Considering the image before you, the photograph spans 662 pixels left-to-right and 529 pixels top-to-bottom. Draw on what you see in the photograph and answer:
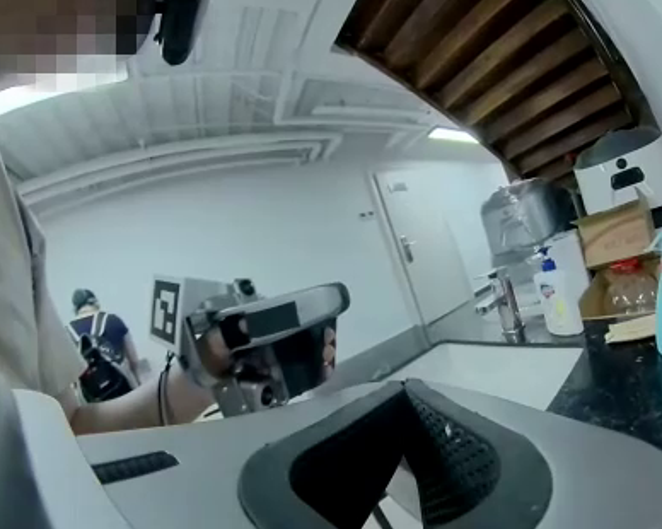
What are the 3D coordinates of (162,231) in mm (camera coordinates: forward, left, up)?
(2337, 1586, 295)

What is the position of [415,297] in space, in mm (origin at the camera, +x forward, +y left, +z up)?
(2925, -989, -405)

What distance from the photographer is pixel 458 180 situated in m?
3.470

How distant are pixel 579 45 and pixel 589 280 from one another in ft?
5.038

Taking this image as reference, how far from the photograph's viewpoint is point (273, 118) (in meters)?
2.024

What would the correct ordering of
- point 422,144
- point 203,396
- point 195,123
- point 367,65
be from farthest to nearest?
point 422,144 → point 195,123 → point 367,65 → point 203,396

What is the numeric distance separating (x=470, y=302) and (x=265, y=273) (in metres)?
2.607

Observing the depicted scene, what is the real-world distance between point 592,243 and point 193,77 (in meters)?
2.716

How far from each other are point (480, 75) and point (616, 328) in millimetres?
1903

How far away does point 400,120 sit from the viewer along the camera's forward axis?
2492 mm

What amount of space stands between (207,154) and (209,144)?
121mm

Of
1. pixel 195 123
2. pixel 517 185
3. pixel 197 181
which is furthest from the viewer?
pixel 197 181

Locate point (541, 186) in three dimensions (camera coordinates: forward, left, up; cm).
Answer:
(121.2, -128.6, 50.0)

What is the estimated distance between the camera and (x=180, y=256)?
2350 mm

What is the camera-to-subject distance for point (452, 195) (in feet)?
11.115

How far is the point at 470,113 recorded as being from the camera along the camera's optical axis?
5.683 feet

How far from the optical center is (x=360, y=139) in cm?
308.5

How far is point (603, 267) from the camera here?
686 mm

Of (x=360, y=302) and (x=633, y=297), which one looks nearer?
(x=633, y=297)

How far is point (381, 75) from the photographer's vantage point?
70.19 inches

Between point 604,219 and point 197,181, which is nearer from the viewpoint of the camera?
point 604,219

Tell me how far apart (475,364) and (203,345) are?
533mm
